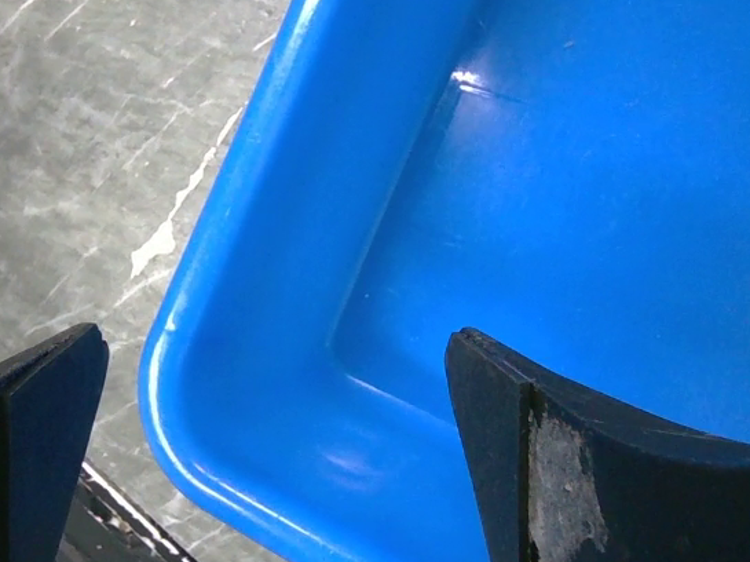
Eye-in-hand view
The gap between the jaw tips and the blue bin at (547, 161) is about 201 mm.
